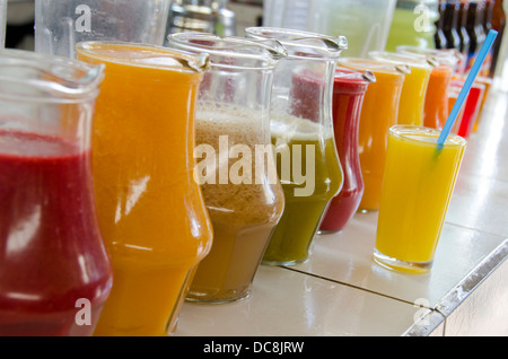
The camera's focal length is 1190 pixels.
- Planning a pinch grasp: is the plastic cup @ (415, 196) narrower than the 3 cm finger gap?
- No.
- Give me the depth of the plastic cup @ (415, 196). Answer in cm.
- Approximately 124.3 cm.
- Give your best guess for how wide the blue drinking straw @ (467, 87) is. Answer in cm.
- 0.7 cm, roughly.
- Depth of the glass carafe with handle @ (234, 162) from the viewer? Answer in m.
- Around 1.080 m.
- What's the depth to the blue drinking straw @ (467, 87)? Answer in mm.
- I'd estimate 1227 mm.
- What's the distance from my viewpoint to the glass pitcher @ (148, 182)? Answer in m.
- Looks like 0.976 m.
